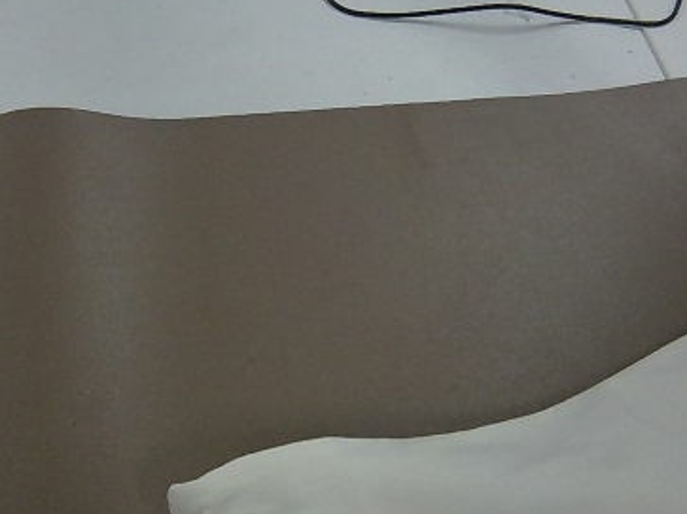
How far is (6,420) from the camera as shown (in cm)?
28.7

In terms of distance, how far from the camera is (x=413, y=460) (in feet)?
0.953

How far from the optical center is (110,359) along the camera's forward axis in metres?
0.303

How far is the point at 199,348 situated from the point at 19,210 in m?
0.093

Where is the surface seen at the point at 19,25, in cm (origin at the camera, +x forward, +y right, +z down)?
(54.3, -20.2, -14.5)

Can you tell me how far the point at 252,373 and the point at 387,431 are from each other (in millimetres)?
50

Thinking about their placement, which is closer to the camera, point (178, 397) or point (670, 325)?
point (178, 397)

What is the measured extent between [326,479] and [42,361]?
0.105 metres

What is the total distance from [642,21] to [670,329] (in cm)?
33.5

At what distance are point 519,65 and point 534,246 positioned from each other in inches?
9.92

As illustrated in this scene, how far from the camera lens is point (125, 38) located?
0.546m

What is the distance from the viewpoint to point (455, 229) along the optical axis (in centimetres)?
34.7

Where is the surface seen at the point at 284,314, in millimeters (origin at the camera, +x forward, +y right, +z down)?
(319, -21, 21)

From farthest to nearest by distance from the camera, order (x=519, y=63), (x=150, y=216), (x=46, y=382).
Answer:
(x=519, y=63) → (x=150, y=216) → (x=46, y=382)

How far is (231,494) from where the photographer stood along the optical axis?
10.97 inches

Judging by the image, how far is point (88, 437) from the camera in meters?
0.286

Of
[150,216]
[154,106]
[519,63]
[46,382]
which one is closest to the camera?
[46,382]

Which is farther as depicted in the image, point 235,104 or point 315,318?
point 235,104

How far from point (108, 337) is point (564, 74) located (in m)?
0.370

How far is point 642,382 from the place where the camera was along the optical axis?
31.5cm

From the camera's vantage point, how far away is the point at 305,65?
54.7 cm

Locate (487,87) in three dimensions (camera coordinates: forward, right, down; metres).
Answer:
(0.551, 0.089, -0.105)

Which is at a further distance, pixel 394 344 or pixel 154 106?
pixel 154 106
